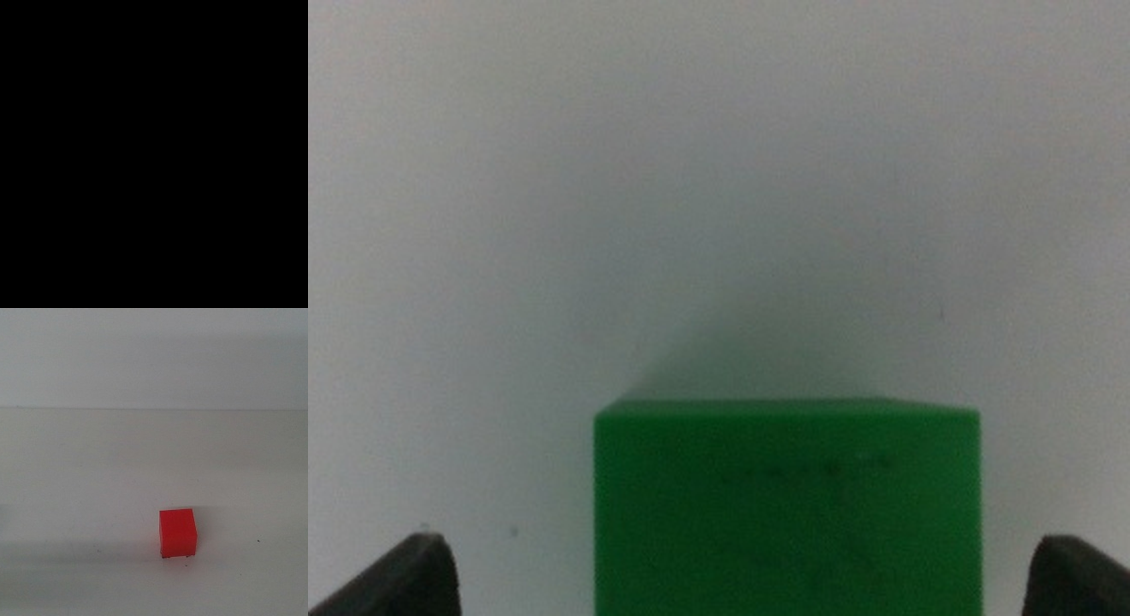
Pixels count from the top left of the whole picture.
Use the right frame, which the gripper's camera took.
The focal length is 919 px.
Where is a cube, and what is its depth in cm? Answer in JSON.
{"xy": [787, 559], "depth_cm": 11.8}
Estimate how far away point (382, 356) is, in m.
0.170
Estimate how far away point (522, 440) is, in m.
0.171
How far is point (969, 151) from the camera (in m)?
0.170
